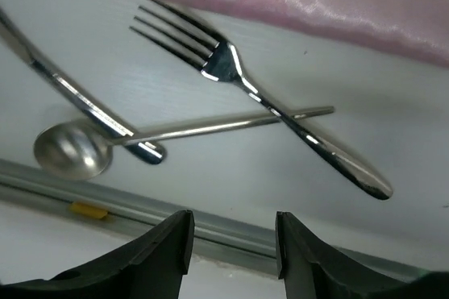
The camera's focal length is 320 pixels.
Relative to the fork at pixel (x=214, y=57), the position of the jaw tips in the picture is lower.
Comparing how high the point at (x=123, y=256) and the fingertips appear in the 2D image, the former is lower.
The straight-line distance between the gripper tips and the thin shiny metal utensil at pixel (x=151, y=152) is 11 cm.
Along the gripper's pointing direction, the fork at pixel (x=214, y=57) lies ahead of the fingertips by 9 cm.
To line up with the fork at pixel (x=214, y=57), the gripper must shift left.
